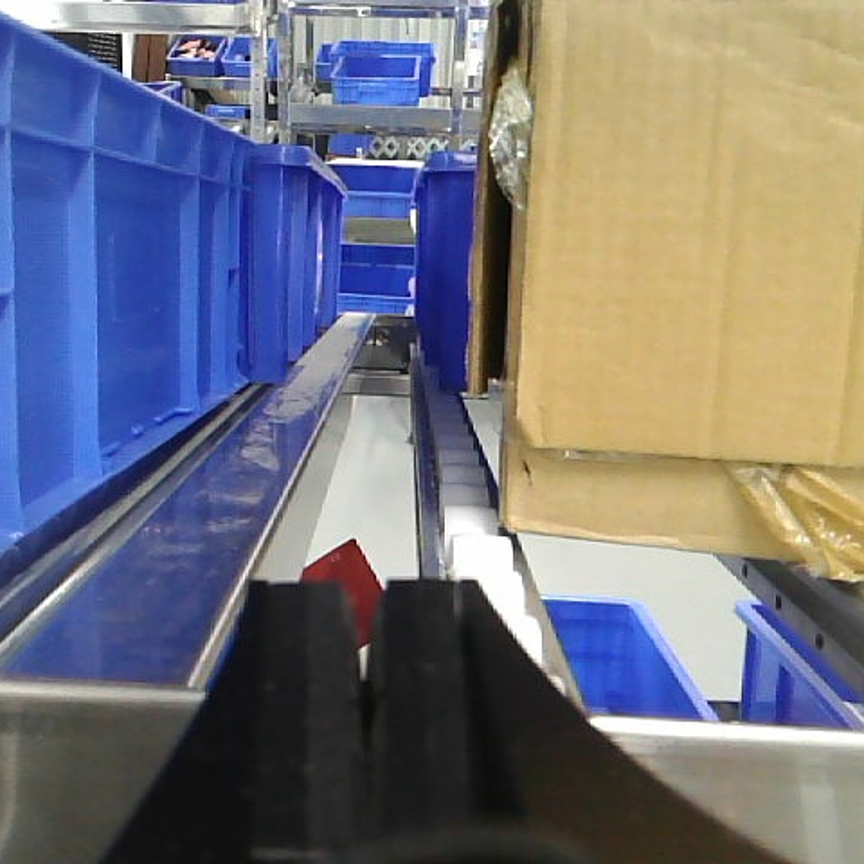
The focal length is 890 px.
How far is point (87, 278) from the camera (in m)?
0.326
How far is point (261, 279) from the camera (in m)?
0.597
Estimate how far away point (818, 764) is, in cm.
19.8
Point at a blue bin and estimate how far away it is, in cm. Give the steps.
Position in the image: (443, 193)
Edge pixels: (437, 365), (446, 153)
Apparent size = sqrt((446 - 437)^2 + (365 - 153)^2) = 212 px
Actual size: about 15.2 cm
Depth = focal length * actual size / apparent size = 890 * 15.2 / 212 = 63.8 cm
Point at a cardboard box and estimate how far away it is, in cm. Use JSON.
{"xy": [719, 297], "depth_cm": 29.4}
